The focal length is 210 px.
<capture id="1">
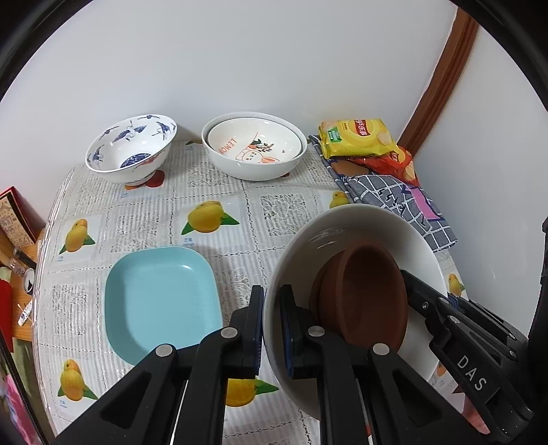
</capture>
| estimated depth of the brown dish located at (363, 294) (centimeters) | 12.2 |
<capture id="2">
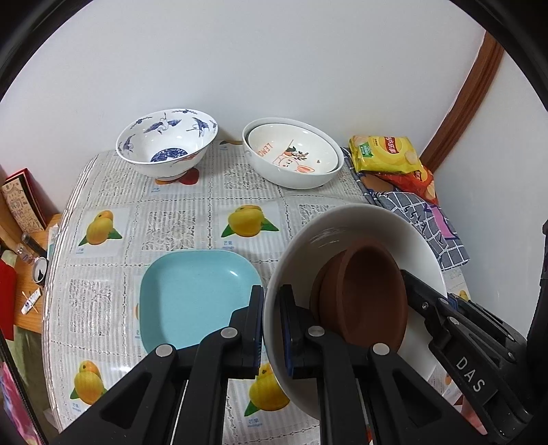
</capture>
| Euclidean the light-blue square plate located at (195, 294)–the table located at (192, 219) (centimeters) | 12.0 |
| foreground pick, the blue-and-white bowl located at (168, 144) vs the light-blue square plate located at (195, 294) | light-blue square plate |
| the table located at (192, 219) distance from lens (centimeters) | 30.3 |
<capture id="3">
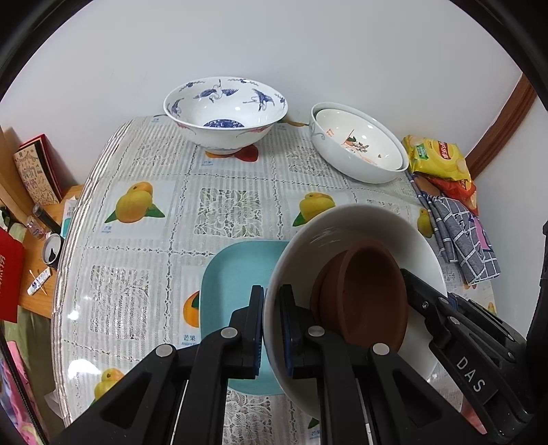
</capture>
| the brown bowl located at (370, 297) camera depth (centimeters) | 12.0 |
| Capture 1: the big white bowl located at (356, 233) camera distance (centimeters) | 12.5 |
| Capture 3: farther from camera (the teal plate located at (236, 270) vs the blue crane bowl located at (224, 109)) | blue crane bowl |
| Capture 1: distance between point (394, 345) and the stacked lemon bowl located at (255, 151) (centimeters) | 40.6 |
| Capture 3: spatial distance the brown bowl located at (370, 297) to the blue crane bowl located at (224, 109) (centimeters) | 35.8 |
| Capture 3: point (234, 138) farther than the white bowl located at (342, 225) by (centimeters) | 11.7 |
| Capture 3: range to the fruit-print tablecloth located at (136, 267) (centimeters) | 19.8 |
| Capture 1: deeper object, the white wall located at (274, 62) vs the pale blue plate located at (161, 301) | white wall |
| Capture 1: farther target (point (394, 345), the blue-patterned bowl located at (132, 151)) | blue-patterned bowl located at (132, 151) |
